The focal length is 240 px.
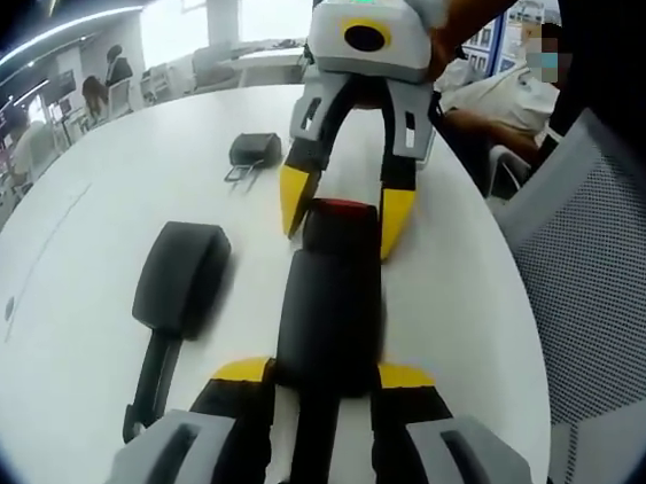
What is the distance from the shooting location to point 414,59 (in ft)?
0.373

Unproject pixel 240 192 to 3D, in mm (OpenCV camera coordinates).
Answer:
(-77, -47, 216)

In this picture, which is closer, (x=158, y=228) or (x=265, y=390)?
(x=265, y=390)

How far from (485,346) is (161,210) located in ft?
0.960

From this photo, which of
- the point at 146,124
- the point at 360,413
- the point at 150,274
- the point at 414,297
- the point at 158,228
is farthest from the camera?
the point at 146,124

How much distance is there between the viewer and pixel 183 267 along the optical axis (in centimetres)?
12.8

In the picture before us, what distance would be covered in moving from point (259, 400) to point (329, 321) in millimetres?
48

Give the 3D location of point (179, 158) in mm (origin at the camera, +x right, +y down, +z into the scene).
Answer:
(-185, -110, 264)

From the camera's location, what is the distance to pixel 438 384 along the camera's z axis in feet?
0.366

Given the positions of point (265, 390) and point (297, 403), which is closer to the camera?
point (265, 390)

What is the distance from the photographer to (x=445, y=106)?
84.0 centimetres

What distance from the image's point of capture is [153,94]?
2.245 m

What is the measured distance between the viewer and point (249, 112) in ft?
1.219

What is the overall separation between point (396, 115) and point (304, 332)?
0.480ft

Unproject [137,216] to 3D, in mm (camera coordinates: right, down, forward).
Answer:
(-186, -28, 192)

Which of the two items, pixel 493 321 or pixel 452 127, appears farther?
pixel 452 127

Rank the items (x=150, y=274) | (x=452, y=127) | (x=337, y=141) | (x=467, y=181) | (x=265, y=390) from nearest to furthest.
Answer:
(x=265, y=390) → (x=150, y=274) → (x=467, y=181) → (x=337, y=141) → (x=452, y=127)

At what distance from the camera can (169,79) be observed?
2.353 metres

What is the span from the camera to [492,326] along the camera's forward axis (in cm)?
13.5

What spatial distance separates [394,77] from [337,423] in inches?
8.47

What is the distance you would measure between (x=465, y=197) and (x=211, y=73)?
2.939m

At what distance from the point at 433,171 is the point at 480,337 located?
198mm

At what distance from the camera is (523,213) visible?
0.190m
